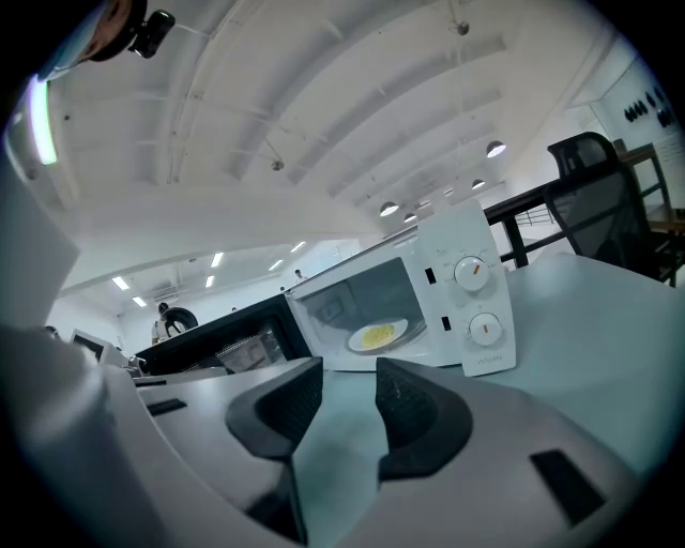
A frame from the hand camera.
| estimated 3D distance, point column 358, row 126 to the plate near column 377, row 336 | 148.2 inches. |
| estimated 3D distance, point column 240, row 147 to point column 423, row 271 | 131.6 inches. |
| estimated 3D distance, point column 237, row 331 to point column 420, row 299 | 14.1 inches. |
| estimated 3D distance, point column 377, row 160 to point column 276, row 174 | 96.0 inches. |
